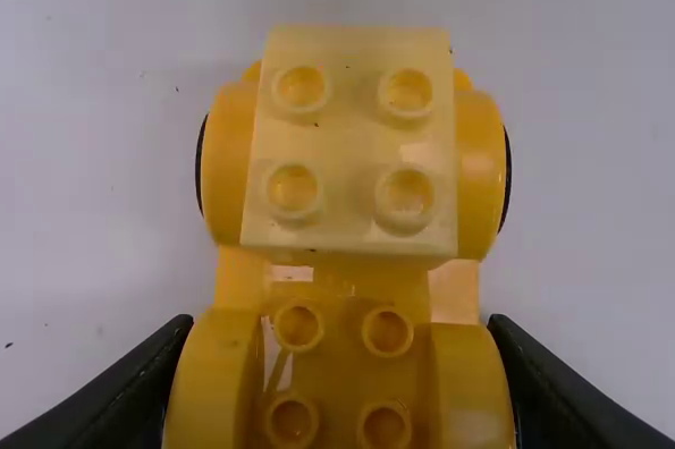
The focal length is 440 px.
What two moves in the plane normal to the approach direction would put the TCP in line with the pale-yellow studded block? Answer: right 0.1 inches, up 1.7 inches
